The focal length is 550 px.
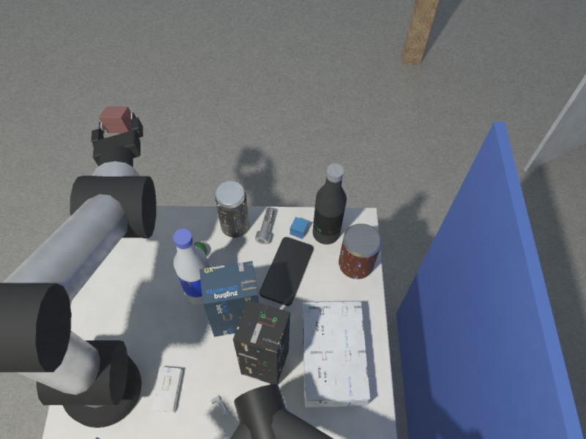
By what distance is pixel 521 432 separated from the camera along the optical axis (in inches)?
33.86

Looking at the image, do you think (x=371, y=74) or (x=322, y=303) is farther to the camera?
(x=371, y=74)

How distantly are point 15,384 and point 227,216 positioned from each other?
3.466ft

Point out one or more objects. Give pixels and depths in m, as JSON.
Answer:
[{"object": "can", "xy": [359, 251], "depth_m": 1.042}, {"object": "box", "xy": [227, 295], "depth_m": 0.924}, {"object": "cube", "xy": [299, 227], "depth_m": 1.157}]

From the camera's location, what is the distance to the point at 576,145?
2.147 metres

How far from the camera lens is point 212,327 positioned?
101.8 cm

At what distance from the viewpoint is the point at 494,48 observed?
2453mm

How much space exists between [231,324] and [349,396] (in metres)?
0.248

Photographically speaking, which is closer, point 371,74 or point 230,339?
point 230,339

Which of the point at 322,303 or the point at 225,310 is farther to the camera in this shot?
the point at 322,303

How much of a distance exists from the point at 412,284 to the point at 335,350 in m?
0.646

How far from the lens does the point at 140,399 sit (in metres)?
1.005

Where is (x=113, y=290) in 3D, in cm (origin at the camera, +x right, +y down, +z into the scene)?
(-36.0, 14.4, 111.0)

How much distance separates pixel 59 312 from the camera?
0.667 metres

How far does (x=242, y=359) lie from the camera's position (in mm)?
934

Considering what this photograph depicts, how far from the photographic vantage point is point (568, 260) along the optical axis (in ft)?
6.330

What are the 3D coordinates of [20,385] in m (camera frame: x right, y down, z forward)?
(-0.830, 0.507, 1.677)

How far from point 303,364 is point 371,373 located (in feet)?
0.420
